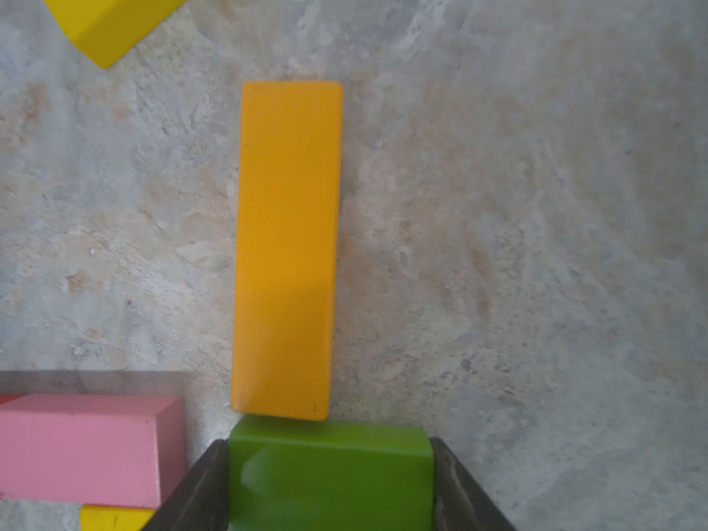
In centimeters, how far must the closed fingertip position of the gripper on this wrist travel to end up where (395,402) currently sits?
2.7

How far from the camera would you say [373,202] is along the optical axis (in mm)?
100

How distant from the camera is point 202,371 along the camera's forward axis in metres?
0.099

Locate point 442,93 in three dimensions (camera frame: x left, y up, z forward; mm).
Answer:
(-27, 50, 100)

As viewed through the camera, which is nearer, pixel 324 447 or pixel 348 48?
pixel 324 447

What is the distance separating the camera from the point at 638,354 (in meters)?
0.100

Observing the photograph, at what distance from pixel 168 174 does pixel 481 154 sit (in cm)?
10.5

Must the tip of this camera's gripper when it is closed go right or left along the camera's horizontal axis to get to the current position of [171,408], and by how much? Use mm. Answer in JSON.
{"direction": "left", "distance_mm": 52}

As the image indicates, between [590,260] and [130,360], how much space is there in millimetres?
157

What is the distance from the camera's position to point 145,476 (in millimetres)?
84

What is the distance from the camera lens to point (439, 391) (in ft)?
0.326

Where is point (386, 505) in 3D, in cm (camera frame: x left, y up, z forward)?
(-0.8, -6.1, 7.9)

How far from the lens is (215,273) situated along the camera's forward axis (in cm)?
10.0

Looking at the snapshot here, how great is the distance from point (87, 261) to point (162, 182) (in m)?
0.039

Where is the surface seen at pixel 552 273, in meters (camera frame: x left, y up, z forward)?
(-0.061, -0.003, 0.100)

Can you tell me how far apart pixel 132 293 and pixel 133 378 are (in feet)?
0.094

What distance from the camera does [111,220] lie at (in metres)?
0.100

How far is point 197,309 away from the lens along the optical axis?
0.099 meters

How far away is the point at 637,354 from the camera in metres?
0.100

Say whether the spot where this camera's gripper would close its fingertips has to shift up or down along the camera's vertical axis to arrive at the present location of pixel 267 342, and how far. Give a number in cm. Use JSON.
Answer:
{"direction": "up", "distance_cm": 3.4}

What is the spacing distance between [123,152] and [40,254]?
0.048 m

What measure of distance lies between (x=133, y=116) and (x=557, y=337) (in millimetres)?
158

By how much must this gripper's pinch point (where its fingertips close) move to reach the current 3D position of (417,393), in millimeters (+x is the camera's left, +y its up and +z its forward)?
(-30, 16, 7)
